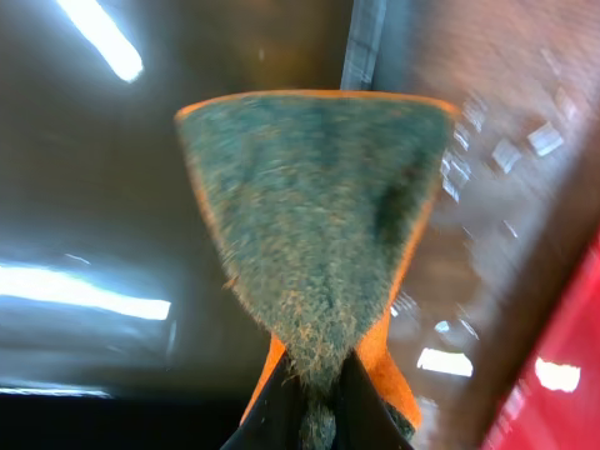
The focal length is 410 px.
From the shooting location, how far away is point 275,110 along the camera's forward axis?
8.6 centimetres

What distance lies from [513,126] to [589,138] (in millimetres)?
33

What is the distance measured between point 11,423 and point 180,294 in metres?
0.079

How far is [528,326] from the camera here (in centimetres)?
18.4

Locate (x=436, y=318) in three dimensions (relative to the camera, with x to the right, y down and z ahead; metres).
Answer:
(0.062, 0.042, 0.180)

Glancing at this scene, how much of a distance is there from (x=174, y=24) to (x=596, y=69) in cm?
15.3

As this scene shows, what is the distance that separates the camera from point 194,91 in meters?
0.140

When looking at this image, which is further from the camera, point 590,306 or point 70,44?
point 590,306

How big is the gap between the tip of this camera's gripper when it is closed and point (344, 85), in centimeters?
9.5

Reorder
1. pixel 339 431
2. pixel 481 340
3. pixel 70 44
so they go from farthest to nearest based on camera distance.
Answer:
pixel 481 340
pixel 70 44
pixel 339 431

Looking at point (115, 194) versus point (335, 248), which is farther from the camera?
point (115, 194)

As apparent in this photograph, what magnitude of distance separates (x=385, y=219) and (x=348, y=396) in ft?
0.118

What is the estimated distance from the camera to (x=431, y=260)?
0.557 ft

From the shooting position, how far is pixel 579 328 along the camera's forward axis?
0.600ft

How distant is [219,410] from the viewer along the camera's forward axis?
0.578ft

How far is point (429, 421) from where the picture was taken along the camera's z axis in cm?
20.0

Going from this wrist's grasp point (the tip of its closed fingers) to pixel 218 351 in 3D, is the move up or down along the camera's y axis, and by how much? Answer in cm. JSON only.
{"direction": "down", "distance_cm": 2.0}

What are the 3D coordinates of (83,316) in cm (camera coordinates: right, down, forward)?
(-8.6, 3.7, 16.5)

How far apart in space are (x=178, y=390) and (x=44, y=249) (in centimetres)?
7.9

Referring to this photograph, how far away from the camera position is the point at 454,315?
0.180m

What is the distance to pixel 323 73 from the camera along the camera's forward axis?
0.139 metres

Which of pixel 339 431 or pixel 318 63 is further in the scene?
pixel 318 63

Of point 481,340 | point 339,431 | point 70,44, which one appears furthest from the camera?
point 481,340

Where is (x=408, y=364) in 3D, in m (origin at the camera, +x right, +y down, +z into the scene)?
(0.051, 0.065, 0.188)

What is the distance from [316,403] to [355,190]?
0.043m

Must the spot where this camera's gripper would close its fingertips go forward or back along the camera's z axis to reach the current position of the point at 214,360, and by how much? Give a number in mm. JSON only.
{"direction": "forward", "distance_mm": 80}

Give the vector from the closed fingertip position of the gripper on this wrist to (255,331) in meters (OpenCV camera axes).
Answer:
(-0.023, 0.011, 0.077)
